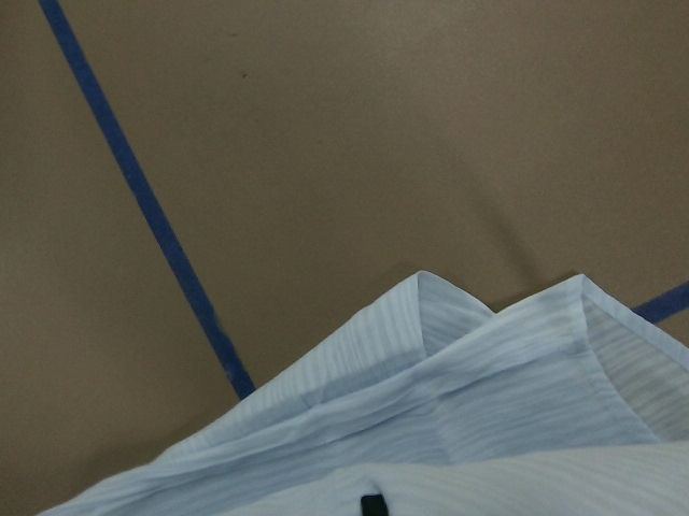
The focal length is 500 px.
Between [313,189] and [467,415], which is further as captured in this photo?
[313,189]

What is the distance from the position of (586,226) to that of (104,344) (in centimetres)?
22.9

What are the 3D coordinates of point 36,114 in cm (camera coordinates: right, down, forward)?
(-15.8, -7.2, 25.3)

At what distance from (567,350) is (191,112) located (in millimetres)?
203

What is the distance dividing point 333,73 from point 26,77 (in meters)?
0.160

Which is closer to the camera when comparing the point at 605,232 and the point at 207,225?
the point at 605,232

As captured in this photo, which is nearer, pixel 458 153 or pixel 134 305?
pixel 458 153

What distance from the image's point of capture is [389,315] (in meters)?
0.218

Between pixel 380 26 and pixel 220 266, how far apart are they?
13.4cm

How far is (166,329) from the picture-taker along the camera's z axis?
24.0 cm

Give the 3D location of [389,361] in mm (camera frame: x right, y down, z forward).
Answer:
(19, 46, 219)

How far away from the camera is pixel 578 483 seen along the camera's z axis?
0.163 meters

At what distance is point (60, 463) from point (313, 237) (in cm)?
17.0

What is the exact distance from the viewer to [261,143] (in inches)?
9.22

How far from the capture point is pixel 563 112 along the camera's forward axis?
214 mm

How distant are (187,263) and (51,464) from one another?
0.123 metres

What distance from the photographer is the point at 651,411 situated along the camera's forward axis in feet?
0.677

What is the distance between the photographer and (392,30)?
0.226m

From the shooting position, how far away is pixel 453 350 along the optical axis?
0.216 metres

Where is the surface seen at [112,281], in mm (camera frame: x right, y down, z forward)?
(-114, 12, 243)

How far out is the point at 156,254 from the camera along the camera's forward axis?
24.1 cm
